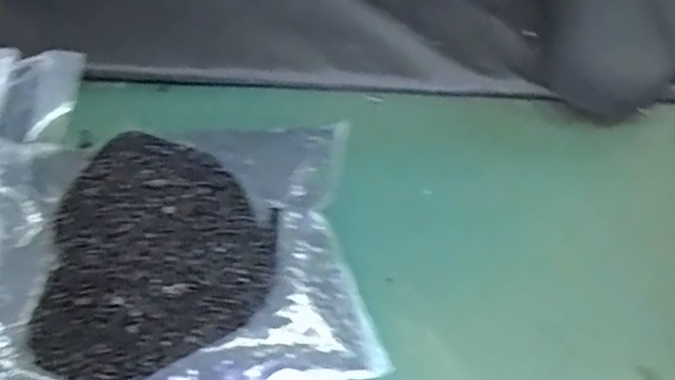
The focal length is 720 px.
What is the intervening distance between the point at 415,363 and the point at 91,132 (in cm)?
33.3

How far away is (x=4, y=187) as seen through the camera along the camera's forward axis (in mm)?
539

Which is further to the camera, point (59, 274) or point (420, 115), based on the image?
point (420, 115)

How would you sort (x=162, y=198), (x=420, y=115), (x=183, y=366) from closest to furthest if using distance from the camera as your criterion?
(x=183, y=366), (x=162, y=198), (x=420, y=115)

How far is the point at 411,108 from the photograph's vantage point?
0.608 meters

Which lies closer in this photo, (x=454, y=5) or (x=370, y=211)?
(x=370, y=211)

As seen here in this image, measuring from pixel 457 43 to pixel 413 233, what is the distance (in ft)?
0.606

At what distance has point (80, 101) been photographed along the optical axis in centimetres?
61.7

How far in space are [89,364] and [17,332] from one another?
0.057m

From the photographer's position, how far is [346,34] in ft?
2.093

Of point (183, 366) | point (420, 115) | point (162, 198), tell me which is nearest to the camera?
point (183, 366)

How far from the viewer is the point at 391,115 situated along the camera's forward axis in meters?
0.606

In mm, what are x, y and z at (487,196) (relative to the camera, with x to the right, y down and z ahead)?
(116, 5, 563)

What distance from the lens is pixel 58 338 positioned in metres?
0.505

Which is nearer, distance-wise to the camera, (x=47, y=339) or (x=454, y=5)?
(x=47, y=339)

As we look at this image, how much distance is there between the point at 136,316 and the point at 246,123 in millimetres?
181

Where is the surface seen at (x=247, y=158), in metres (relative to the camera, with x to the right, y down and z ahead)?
(-0.071, -0.025, 0.566)

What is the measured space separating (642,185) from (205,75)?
1.210ft

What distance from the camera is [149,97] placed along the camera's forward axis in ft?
2.052

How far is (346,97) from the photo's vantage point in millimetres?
616

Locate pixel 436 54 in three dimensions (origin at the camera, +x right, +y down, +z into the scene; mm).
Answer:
(85, -117, 631)

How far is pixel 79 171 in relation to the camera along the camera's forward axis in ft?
1.856

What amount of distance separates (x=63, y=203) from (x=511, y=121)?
0.362m
